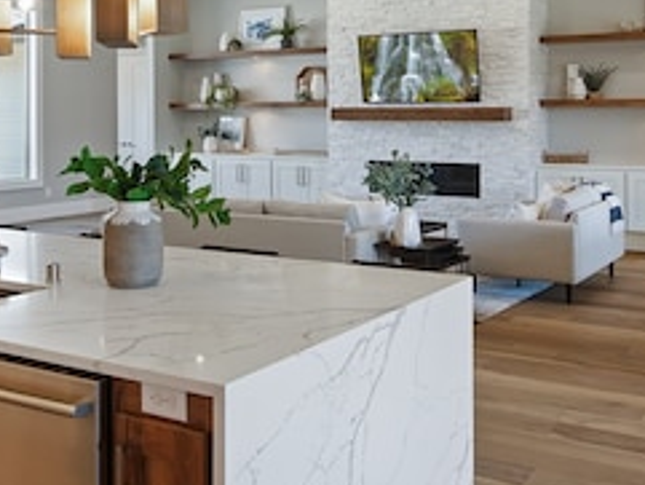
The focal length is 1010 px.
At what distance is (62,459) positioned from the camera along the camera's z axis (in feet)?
6.92

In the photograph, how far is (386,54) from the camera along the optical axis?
37.5 ft

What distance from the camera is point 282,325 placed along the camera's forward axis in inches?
95.9

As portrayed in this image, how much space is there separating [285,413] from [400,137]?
962 centimetres

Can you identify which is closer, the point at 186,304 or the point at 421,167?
the point at 186,304

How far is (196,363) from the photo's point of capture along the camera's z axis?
6.76ft

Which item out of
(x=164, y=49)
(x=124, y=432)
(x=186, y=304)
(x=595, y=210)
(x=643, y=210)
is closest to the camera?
(x=124, y=432)

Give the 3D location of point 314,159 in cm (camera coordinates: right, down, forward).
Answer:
(-11, -100, 1243)

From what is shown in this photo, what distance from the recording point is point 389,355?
8.44 ft

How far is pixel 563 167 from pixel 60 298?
8723 mm

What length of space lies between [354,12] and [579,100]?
270 centimetres

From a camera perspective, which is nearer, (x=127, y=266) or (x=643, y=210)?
(x=127, y=266)

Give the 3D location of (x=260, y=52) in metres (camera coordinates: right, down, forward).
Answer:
(-0.77, -2.31, 12.57)

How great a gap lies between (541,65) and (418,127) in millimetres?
1447

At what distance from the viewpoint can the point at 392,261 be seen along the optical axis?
25.2 ft

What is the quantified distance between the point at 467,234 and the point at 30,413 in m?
6.18

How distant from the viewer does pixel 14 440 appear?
2.20m

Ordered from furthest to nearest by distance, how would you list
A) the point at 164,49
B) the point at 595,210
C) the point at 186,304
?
the point at 164,49
the point at 595,210
the point at 186,304

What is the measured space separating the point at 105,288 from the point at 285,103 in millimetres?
9792

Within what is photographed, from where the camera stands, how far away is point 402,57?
11.3 m

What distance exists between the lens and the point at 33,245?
12.6ft

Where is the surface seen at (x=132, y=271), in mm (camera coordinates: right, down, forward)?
(-556, 87, 2934)

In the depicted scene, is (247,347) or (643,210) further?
(643,210)
